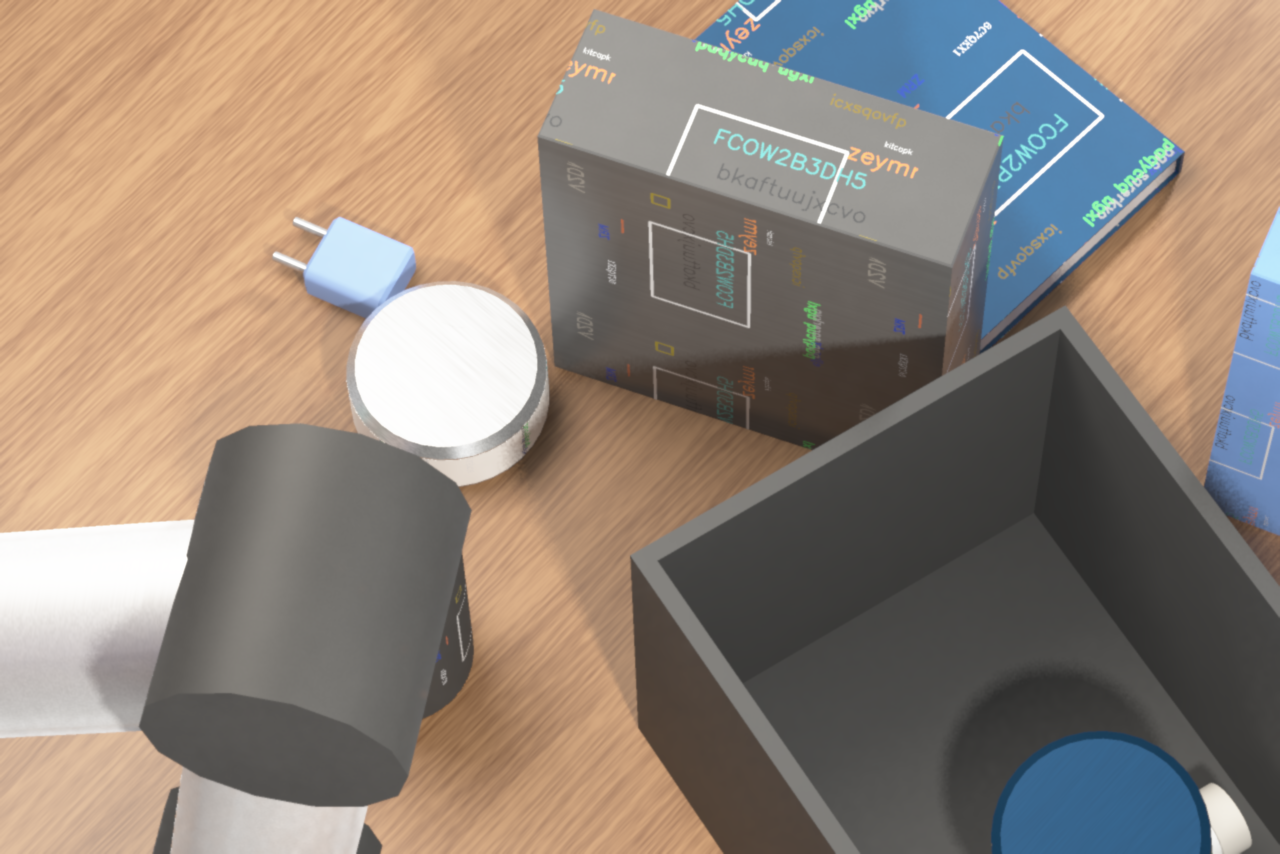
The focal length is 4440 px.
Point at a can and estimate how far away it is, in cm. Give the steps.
Position in the image: (450, 379)
Opposite edges: (361, 326), (543, 424)
Size in pixels = √((543 − 361)² + (424 − 326)²) = 207 px
Actual size ≈ 8.8 cm
Distance from the camera = focal length × actual size / size in pixels = 4440 × 8.8 / 207 = 188.8 cm
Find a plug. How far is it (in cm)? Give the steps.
Position in the image: (353, 266)
Opposite edges: (327, 301), (359, 225)
Size in pixels = √((359 − 327)² + (301 − 225)²) = 82 px
Actual size ≈ 3.6 cm
Distance from the camera = focal length × actual size / size in pixels = 4440 × 3.6 / 82 = 194.9 cm
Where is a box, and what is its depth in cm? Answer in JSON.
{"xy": [757, 234], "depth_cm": 174.2}
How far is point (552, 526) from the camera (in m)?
1.880
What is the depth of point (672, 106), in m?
1.742
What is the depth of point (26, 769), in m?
1.834
